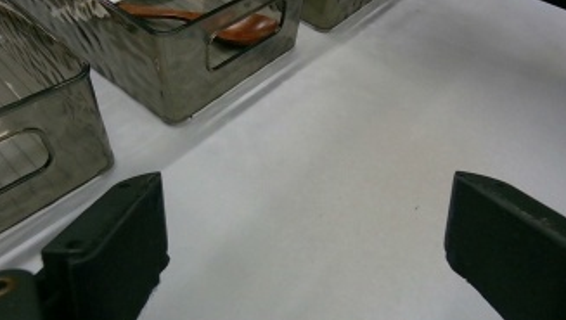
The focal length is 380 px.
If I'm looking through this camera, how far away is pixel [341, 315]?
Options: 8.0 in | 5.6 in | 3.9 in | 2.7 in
8.0 in
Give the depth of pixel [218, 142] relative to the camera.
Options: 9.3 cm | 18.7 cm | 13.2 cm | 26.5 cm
26.5 cm
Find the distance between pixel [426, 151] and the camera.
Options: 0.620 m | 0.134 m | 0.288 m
0.288 m
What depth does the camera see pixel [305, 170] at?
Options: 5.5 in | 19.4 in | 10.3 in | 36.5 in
10.3 in
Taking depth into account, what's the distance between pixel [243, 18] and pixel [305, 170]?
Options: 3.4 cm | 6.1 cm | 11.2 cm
11.2 cm
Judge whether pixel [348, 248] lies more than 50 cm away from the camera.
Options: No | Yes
No
